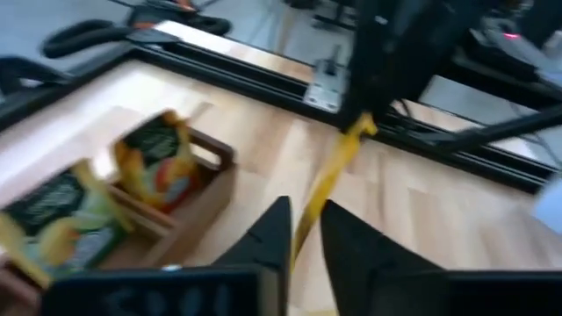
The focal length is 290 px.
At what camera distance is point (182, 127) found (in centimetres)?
24.5

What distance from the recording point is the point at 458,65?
0.664 m

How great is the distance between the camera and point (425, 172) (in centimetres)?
40.7

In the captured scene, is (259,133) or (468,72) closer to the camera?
(259,133)

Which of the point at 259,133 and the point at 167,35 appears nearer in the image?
the point at 259,133

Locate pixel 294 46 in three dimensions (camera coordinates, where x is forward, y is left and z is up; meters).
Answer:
(2.818, -0.110, 1.131)

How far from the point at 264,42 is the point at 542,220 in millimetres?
2733

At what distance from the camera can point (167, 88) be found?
409 mm

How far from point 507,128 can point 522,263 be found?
0.567 feet

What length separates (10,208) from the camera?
0.161m

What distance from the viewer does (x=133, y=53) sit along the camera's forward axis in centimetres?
43.9

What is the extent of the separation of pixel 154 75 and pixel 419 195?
411 millimetres

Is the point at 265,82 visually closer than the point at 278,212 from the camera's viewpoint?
No

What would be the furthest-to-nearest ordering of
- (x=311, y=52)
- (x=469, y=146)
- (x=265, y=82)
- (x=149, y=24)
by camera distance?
(x=311, y=52) > (x=149, y=24) > (x=265, y=82) > (x=469, y=146)

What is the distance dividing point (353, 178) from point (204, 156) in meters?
0.188

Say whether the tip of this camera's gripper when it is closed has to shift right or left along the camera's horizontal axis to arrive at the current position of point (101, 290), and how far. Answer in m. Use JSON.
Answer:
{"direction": "left", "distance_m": 0.033}

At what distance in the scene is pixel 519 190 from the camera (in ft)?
1.404

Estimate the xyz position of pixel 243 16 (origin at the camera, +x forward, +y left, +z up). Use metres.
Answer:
(3.144, 0.442, 1.606)

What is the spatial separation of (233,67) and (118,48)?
0.173 metres

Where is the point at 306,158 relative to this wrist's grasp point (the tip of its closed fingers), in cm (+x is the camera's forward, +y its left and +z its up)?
(26.0, -2.0, 2.2)

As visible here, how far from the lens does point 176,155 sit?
0.243m

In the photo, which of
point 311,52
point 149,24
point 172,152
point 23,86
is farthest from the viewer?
point 311,52

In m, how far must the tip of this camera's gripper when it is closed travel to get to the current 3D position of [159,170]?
0.165

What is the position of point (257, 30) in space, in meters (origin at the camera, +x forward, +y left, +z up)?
(2.943, 0.267, 1.356)

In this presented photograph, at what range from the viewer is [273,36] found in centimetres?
291.6

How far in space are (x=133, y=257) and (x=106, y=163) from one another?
0.117m

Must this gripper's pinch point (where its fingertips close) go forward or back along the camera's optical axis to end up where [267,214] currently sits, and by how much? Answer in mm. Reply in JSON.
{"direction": "back", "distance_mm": 20}
